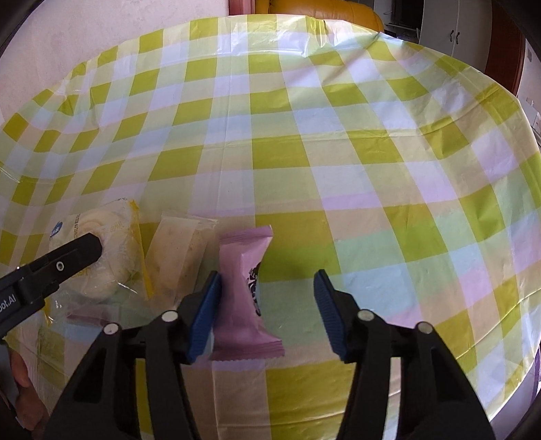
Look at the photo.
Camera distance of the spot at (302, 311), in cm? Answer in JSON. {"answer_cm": 11.9}
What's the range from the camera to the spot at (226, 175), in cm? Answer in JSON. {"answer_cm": 19.1}
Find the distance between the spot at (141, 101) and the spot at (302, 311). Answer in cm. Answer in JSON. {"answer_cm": 38.9}
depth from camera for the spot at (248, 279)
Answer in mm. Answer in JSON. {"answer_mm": 109}
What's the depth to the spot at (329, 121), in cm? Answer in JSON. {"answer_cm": 23.6}
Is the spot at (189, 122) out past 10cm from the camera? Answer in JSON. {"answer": true}
